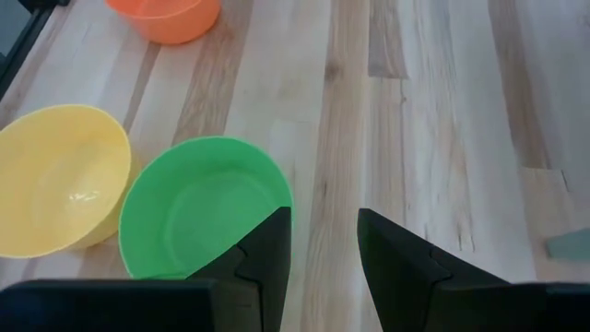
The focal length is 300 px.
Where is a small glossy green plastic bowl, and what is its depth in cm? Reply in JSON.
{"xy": [209, 189], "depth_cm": 25.7}
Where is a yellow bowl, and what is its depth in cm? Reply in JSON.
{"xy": [68, 162], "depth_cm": 26.9}
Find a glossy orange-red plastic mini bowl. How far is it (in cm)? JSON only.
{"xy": [171, 21], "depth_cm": 28.3}
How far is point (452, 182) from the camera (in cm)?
25.6
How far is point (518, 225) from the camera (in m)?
0.241
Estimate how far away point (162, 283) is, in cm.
3.5
